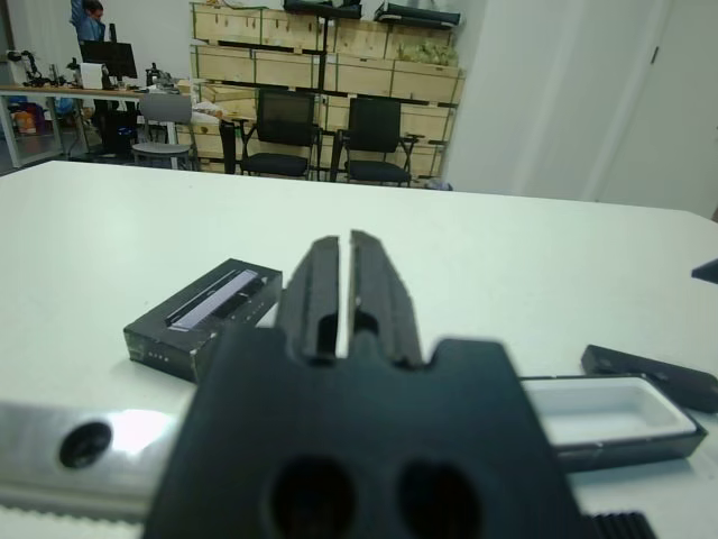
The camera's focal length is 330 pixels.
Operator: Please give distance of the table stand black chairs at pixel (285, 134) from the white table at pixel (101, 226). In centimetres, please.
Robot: 181.5
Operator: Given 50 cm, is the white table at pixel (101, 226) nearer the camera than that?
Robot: yes
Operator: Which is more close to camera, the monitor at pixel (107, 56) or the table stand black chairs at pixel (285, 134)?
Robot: table stand black chairs
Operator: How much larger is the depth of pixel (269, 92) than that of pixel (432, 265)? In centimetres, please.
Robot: 155.7
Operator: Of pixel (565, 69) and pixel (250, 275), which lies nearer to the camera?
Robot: pixel (250, 275)
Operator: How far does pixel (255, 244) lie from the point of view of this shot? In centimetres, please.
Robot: 38.6
